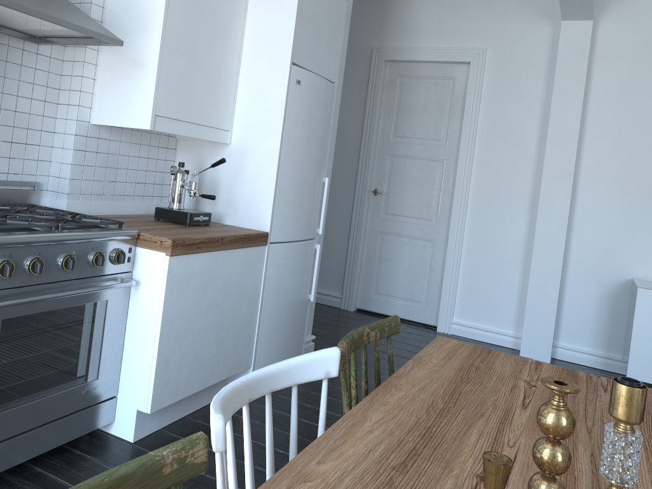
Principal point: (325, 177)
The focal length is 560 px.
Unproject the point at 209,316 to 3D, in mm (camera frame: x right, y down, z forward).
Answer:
(-550, 652, 2639)

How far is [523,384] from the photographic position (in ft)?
5.12

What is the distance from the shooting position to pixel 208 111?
2.96m

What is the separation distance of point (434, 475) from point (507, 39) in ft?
14.2

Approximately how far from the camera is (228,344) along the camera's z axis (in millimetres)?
2819

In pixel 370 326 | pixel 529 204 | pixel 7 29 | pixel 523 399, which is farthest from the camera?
pixel 529 204

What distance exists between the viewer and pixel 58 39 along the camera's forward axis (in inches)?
98.8

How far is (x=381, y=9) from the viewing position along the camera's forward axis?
5249 mm

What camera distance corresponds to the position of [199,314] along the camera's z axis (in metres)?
2.57

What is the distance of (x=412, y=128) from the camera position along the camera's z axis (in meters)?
5.12

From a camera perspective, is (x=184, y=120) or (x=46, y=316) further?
(x=184, y=120)

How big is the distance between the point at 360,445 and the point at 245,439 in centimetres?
22

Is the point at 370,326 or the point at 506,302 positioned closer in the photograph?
the point at 370,326

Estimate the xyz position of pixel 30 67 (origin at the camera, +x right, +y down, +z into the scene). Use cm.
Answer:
(-136, -51, 259)

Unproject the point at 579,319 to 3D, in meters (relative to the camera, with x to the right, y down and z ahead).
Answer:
(1.99, 1.12, 4.41)

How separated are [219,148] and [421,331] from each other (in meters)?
2.60

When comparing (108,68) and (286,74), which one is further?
(286,74)

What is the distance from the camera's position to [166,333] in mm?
2378

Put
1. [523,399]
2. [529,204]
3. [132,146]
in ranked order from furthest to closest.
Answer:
[529,204], [132,146], [523,399]

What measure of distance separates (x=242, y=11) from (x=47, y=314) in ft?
6.16

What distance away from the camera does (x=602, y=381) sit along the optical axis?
1683 millimetres

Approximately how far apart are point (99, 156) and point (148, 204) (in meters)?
0.45

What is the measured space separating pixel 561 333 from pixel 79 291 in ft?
12.3
